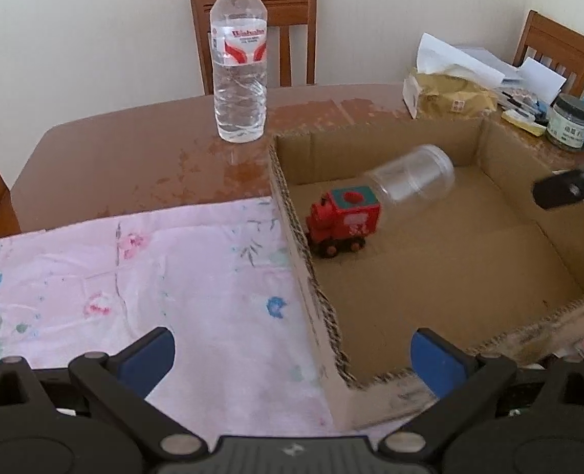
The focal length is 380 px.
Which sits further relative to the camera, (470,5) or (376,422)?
(470,5)

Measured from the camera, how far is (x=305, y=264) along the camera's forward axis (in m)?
0.219

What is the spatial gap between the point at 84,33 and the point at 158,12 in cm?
24.8

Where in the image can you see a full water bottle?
[240, 57]

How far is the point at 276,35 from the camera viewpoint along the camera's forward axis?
1.066m

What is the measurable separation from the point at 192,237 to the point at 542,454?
315mm

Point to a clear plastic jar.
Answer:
[414, 173]

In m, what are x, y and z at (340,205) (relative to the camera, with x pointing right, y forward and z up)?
(0.034, 0.273, 0.022)

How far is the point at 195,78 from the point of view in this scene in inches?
44.95

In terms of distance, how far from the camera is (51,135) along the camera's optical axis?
50.9cm

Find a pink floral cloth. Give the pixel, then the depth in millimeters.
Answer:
(119, 277), 297 millimeters

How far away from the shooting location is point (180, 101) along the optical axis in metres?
0.566

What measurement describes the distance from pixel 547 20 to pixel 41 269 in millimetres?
1645

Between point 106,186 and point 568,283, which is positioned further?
point 106,186

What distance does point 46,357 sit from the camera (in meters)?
0.236

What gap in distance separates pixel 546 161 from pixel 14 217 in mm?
710

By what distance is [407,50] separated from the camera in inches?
48.70

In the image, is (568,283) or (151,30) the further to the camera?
(151,30)

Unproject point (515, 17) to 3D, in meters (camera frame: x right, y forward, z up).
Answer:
(0.922, 1.183, 0.913)

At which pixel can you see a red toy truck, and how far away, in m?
(343, 223), 0.277 m

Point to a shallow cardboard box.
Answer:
(568, 302)

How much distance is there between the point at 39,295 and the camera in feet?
0.915
